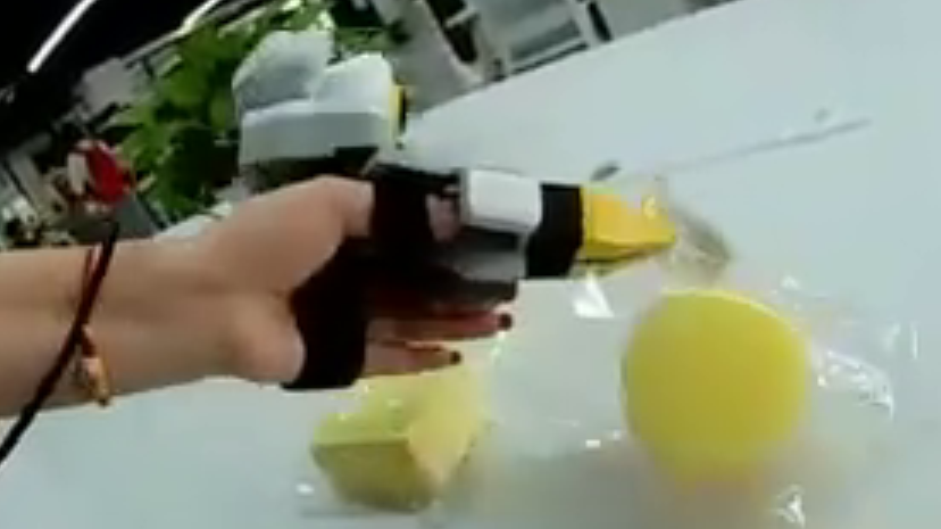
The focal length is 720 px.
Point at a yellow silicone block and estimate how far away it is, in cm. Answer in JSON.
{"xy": [397, 448], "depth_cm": 37.8}
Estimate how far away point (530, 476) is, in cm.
36.1
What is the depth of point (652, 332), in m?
0.282
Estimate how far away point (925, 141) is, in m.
0.404
